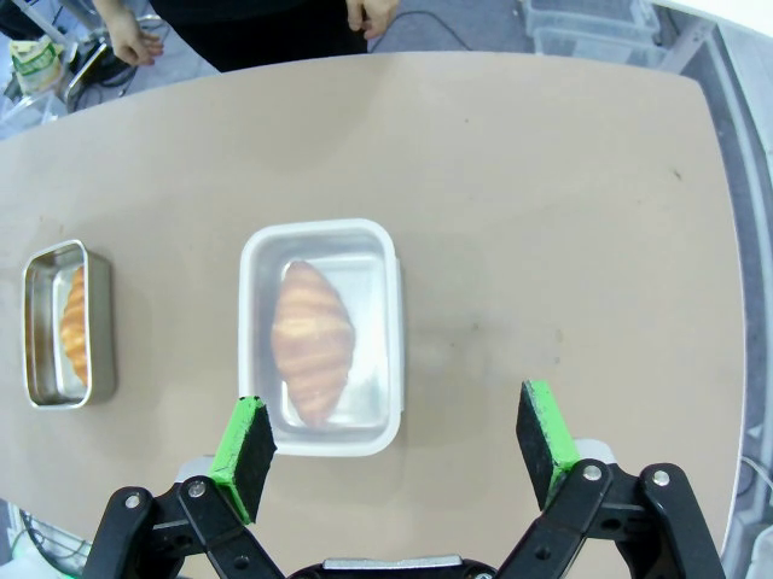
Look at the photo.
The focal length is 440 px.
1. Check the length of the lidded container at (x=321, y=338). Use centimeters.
About 19.4 cm, I think.
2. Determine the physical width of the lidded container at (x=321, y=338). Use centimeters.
roughly 13.7 cm
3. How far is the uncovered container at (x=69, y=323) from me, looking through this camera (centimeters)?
Approximately 39.2 cm.
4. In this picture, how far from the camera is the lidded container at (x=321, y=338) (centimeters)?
Its depth is about 36.1 cm.
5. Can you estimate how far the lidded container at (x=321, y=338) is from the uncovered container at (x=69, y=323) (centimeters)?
They're about 29.2 cm apart.
